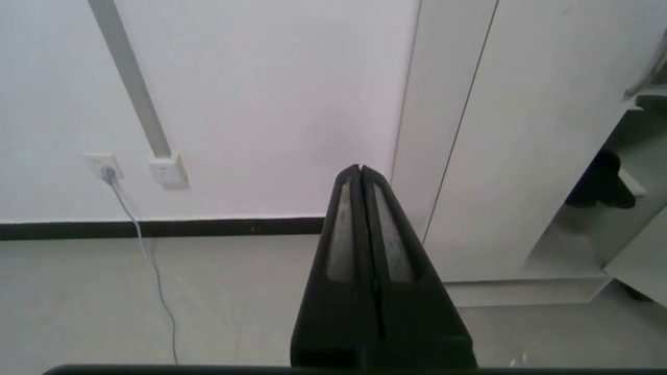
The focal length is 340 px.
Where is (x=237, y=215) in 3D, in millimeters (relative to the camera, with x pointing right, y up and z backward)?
(-237, -55, -866)

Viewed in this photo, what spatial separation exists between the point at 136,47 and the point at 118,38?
28 millimetres

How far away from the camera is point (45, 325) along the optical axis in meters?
0.745

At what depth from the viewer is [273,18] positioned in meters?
0.571

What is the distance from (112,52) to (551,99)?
68.4 centimetres

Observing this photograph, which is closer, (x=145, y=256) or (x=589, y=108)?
(x=589, y=108)

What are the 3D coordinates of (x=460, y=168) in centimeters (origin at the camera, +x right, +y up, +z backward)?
(18.7, 3.6, -48.7)

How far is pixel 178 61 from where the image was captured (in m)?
0.609

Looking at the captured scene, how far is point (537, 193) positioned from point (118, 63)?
0.741 meters

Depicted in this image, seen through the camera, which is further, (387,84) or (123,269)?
(123,269)

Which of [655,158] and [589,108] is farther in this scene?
[655,158]

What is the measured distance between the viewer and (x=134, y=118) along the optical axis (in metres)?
0.671

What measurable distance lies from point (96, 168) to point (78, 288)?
0.297 m

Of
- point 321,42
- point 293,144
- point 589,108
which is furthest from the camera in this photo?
point 293,144

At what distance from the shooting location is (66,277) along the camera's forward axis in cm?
81.7

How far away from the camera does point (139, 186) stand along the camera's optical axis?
788 millimetres

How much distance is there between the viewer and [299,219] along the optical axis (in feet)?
2.874

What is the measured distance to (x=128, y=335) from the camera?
73.5cm

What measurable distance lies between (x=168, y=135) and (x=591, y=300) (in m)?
1.071

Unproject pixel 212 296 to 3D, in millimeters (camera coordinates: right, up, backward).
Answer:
(-277, -243, -799)

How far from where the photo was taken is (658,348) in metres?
0.769

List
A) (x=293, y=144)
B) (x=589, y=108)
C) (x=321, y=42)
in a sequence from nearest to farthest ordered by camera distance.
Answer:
(x=589, y=108)
(x=321, y=42)
(x=293, y=144)

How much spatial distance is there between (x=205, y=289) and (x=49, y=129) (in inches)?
18.38
